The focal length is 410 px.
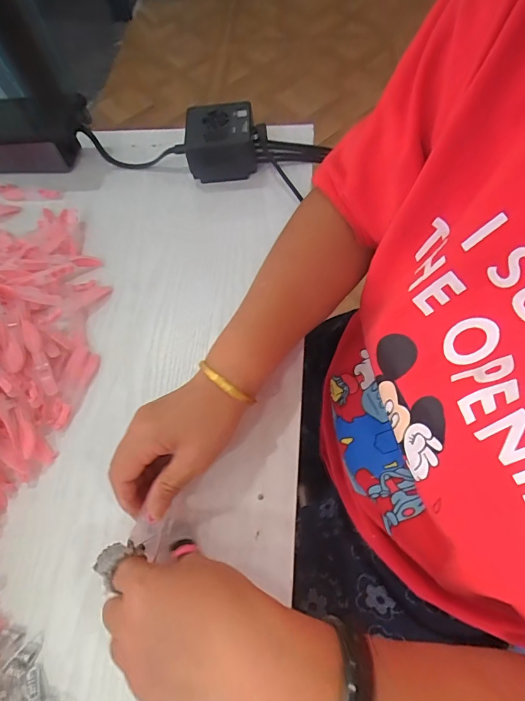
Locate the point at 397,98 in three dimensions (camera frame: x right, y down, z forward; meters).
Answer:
(0.086, -0.161, 0.261)

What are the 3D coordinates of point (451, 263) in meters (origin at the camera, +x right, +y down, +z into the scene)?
(0.111, -0.051, 0.240)

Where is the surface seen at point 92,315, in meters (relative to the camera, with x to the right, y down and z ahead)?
(-0.175, -0.036, 0.420)

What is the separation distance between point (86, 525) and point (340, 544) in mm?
267

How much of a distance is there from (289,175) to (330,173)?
0.179 metres

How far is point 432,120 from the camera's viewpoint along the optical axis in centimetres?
24.0

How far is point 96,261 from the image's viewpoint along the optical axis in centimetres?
44.2

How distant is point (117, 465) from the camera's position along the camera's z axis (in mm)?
291

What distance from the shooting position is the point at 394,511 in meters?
0.338

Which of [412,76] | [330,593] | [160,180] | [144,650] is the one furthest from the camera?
[160,180]

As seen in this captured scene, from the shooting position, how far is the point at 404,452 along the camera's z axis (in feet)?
0.939

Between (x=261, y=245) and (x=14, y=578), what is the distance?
37.6 centimetres

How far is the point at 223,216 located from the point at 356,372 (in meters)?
0.231

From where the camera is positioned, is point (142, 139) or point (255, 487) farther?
point (142, 139)

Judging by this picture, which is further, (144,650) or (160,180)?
(160,180)

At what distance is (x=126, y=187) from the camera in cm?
49.9

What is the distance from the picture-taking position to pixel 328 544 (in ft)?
1.506

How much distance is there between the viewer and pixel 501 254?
0.713 ft

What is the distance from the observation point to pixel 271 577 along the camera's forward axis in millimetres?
303

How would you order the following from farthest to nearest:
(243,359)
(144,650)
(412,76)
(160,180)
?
(160,180) → (243,359) → (412,76) → (144,650)

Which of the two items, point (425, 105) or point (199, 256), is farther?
point (199, 256)

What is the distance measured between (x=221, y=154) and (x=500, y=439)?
402 millimetres

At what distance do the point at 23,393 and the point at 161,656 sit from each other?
0.244 m
